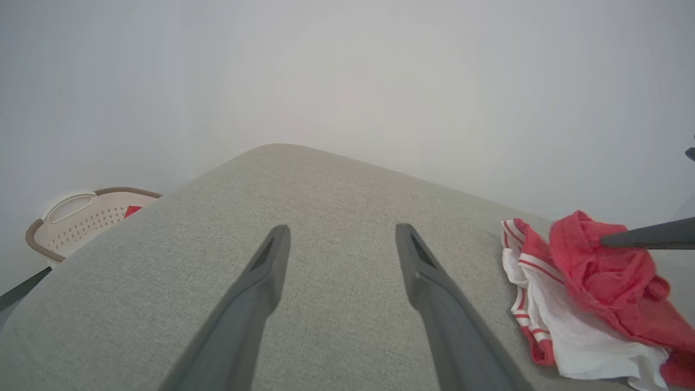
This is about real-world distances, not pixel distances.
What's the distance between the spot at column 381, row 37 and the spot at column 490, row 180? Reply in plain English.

The real-world distance between the spot at column 381, row 37 and the spot at column 490, row 180 is approximately 45.6 centimetres.

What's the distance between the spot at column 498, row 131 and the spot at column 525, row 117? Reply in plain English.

The real-world distance between the spot at column 498, row 131 and the spot at column 525, row 117 is approximately 6.5 centimetres.

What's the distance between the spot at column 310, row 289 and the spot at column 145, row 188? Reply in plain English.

The real-world distance between the spot at column 310, row 289 and the spot at column 145, row 188 is approximately 79.3 centimetres.

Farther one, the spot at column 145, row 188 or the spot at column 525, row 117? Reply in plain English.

Checking the spot at column 145, row 188 against the spot at column 525, row 117, the farther from the camera turns out to be the spot at column 145, row 188.

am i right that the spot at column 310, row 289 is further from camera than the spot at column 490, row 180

Nope

